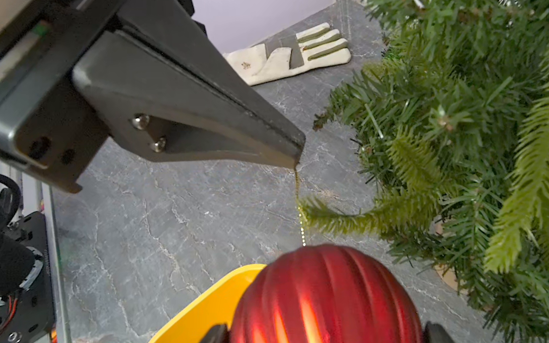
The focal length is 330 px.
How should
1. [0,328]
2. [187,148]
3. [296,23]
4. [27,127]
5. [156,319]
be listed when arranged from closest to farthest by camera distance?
[27,127] → [187,148] → [156,319] → [0,328] → [296,23]

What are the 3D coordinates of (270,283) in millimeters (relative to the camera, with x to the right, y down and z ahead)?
(0, 26, 84)

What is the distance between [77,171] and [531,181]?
6.95 inches

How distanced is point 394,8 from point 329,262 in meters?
0.10

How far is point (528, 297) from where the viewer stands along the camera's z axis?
0.15 m

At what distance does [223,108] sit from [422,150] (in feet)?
0.34

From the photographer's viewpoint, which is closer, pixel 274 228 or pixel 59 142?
pixel 59 142

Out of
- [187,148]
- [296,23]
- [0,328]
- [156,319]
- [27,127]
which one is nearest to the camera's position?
[27,127]

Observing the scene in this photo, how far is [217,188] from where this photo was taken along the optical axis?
513 millimetres

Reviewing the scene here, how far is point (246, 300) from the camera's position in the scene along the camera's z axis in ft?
0.28

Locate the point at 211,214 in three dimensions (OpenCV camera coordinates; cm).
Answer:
(-8.6, 5.6, 48.7)

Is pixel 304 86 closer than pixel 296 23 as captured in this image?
Yes

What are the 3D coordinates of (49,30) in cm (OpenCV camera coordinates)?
(-6.8, -4.1, 11.1)

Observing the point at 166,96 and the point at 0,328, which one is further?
the point at 0,328

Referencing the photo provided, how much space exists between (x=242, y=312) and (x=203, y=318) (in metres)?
0.29

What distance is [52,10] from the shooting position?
0.11 meters

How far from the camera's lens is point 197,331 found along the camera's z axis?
0.35 m

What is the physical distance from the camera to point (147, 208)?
20.64 inches

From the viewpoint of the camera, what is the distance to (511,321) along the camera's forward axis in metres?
0.16

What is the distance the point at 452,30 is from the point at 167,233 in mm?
442

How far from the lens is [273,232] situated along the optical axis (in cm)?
44.1

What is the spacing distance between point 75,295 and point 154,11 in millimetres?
450

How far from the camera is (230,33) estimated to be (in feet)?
2.43
